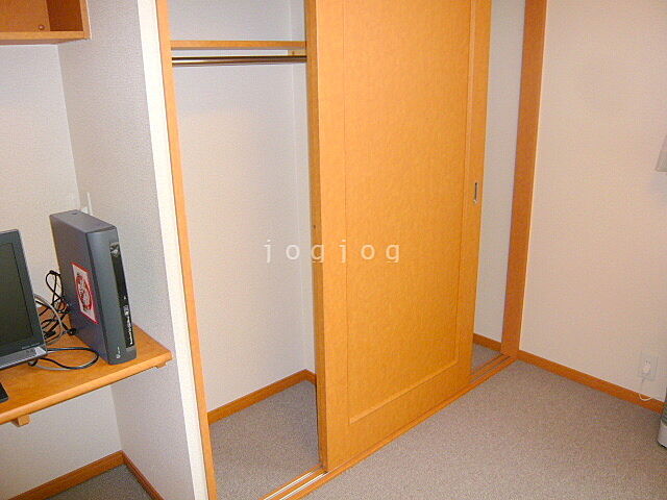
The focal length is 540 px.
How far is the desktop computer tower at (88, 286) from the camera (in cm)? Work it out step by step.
Edge pixels: (81, 211), (107, 363)
Physical size ≈ 43.1 cm
Size in pixels = √((107 − 81)² + (363 − 211)²) = 154 px
Depth = focal length × physical size / size in pixels = 540 × 43.1 / 154 = 151.1 cm
